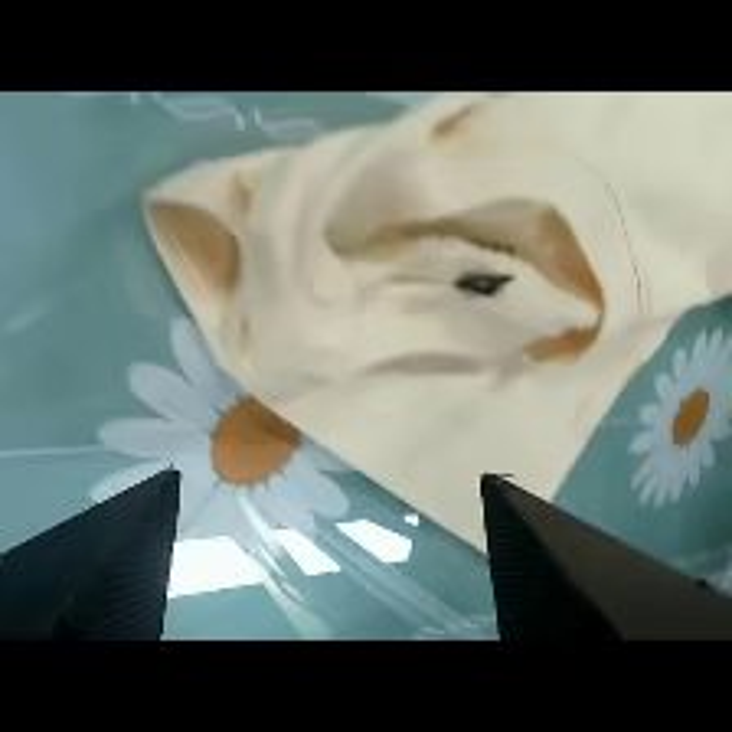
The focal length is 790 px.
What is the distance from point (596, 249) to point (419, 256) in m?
0.112

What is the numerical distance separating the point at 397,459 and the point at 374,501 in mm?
20

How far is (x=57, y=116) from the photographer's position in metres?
0.216

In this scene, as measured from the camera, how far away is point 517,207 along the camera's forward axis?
1.095 feet

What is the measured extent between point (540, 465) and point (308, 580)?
0.143m

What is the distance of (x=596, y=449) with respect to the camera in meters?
0.425

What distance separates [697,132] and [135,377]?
1.020ft

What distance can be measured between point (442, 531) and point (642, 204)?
18.7 cm

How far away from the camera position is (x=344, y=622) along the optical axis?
0.343 metres

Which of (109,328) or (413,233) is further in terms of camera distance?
(413,233)

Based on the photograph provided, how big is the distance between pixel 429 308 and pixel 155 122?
0.134 m

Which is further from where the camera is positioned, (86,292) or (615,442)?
(615,442)

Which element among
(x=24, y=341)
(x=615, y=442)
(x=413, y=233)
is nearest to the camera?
(x=24, y=341)

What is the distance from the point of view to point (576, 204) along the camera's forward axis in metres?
0.356

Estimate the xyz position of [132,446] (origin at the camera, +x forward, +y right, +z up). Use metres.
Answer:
(0.255, -0.068, -0.022)

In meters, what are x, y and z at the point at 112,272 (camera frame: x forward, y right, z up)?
(0.237, -0.069, 0.032)

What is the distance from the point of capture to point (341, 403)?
0.305 m

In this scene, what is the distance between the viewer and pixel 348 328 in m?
0.297

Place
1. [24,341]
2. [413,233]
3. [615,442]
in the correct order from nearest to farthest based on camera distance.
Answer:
[24,341], [413,233], [615,442]

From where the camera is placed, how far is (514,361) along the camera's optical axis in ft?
1.184

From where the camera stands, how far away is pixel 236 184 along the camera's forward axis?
0.833ft

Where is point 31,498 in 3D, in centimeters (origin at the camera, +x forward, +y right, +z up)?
(23.9, -9.4, -3.7)

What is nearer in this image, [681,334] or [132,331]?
[132,331]
